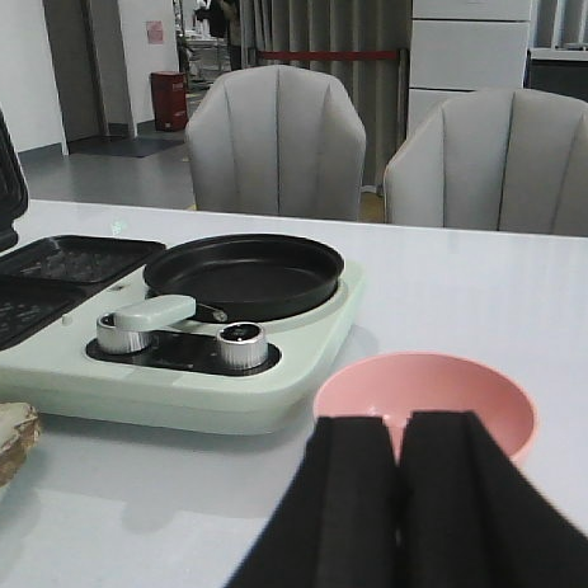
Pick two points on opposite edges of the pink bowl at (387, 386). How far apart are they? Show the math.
Real size ~ 13.0 cm
Edges: (317, 395), (535, 413)
Apparent size = sqrt((535 - 317)**2 + (413 - 395)**2) = 219 px
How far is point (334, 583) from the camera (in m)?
0.07
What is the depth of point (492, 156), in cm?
132.7
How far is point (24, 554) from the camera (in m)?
0.33
